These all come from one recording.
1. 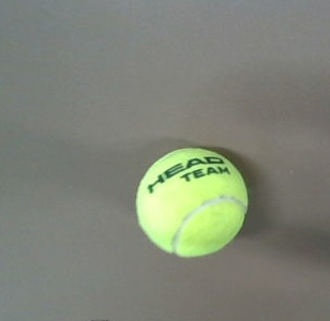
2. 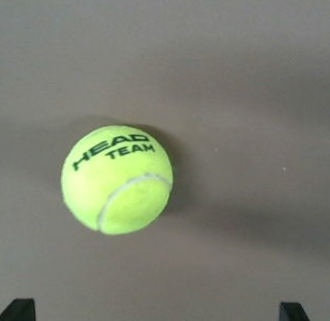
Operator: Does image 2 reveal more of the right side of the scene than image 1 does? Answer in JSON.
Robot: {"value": "yes"}
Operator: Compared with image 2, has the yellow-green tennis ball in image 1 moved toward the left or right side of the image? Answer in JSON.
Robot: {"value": "right"}
